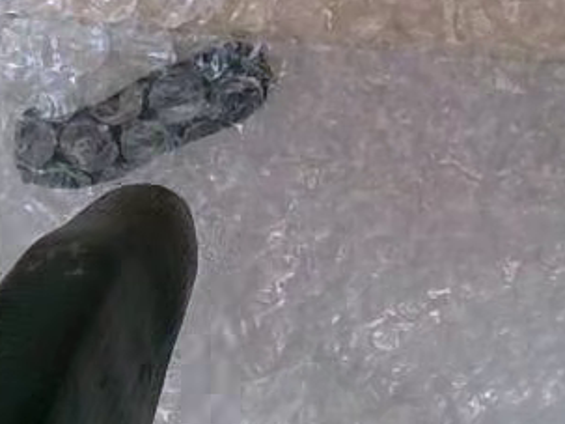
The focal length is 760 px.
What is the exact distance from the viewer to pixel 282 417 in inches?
7.30

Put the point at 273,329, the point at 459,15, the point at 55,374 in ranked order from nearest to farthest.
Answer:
the point at 55,374 → the point at 459,15 → the point at 273,329

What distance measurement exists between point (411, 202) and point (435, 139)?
0.015 metres

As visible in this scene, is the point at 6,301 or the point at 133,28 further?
the point at 133,28

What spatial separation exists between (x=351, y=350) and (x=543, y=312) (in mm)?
45

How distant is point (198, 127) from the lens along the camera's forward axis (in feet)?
0.461

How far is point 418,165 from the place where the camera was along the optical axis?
0.145 m

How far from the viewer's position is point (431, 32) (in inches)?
5.05

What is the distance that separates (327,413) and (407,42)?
97mm

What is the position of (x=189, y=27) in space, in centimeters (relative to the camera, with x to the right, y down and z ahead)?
(-1.6, -3.2, 12.9)

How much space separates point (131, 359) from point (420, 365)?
0.110 m

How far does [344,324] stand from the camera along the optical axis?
169mm

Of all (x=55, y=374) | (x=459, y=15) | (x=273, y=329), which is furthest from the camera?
(x=273, y=329)

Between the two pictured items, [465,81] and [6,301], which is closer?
[6,301]

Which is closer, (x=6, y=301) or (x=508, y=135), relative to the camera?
(x=6, y=301)

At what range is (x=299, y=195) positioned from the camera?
0.149 meters

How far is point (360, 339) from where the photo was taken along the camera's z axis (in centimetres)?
17.1

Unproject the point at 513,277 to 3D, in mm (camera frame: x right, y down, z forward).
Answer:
(52, 14, 162)

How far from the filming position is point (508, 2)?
12.4cm

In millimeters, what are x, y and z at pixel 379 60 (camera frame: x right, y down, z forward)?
(18, -27, 132)

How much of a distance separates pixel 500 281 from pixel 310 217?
1.81 inches

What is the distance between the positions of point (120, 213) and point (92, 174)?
0.057 meters

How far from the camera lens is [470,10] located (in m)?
0.126
